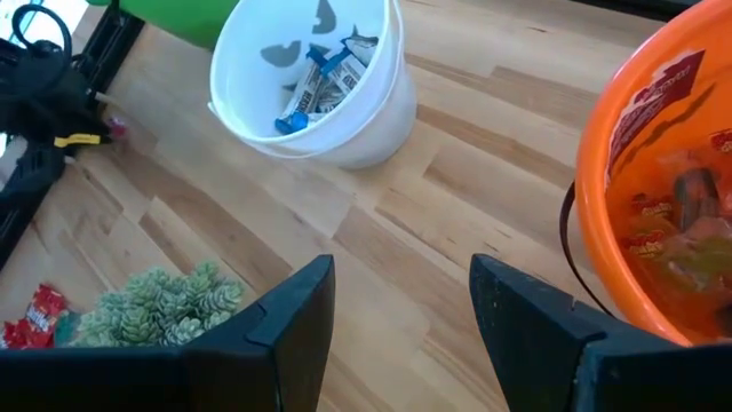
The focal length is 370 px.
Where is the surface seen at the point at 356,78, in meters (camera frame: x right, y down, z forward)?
(-0.013, -0.108, 0.312)

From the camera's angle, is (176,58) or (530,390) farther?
(176,58)

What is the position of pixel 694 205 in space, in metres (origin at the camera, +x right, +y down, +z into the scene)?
(0.189, -0.001, 0.215)

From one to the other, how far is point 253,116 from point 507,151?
20.9 cm

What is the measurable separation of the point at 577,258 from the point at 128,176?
52.8cm

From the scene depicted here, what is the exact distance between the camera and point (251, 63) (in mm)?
311

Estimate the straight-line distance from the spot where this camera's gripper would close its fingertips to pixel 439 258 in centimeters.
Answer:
19.7

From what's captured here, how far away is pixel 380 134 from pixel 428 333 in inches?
6.30

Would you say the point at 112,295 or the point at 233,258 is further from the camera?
the point at 233,258

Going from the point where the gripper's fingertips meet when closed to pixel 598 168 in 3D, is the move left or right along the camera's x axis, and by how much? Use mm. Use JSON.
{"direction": "right", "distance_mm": 80}

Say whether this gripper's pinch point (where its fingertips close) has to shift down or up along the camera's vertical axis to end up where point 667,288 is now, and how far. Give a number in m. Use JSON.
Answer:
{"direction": "down", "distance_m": 0.029}

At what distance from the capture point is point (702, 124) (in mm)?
205

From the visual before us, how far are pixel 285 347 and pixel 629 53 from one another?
0.326m

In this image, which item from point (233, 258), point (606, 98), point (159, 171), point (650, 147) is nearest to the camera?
point (606, 98)

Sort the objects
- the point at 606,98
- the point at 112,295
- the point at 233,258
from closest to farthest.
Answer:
the point at 606,98 < the point at 112,295 < the point at 233,258

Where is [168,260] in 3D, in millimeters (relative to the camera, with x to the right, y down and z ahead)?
(-235, 62, 425)

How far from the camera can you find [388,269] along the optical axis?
0.316 m

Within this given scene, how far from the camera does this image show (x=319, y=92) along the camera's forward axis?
1.131 ft

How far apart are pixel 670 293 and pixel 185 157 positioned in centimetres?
47.9

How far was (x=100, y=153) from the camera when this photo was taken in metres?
0.528

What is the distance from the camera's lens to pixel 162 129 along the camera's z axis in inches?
18.90

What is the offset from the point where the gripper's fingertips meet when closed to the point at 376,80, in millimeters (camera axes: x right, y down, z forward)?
(-8, -98, 124)

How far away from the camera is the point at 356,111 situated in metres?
0.238

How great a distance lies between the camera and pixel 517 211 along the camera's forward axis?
0.930ft

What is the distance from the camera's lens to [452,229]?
30.1cm

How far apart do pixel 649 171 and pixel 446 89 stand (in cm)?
16.7

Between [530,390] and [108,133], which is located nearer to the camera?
[530,390]
